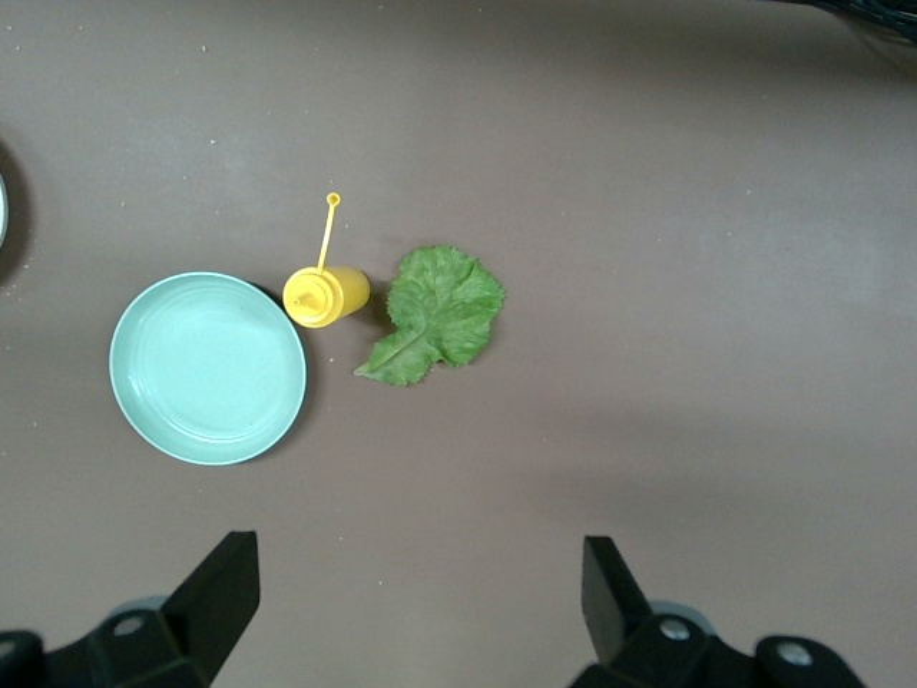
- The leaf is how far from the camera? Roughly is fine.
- 56cm
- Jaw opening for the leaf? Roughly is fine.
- 11cm
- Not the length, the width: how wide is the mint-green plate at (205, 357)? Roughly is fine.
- 20cm
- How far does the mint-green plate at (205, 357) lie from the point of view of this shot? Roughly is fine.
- 57cm
